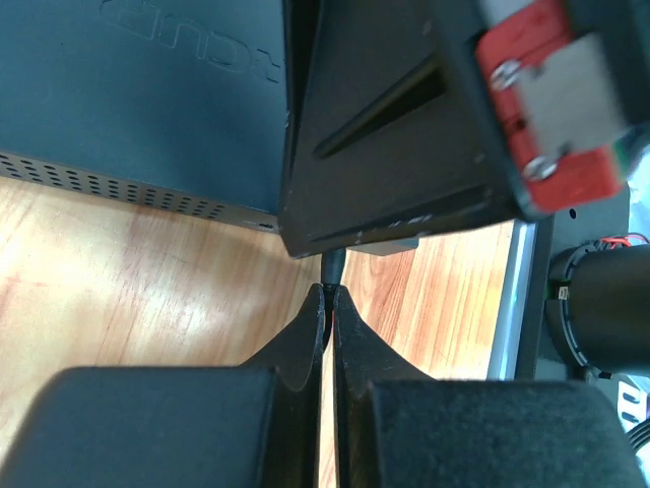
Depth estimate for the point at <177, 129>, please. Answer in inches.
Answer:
4.5 in
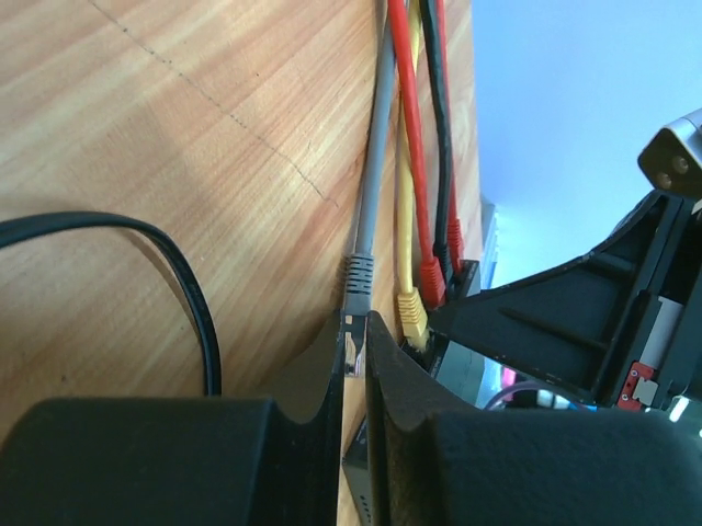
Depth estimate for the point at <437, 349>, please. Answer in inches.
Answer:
8.9 in
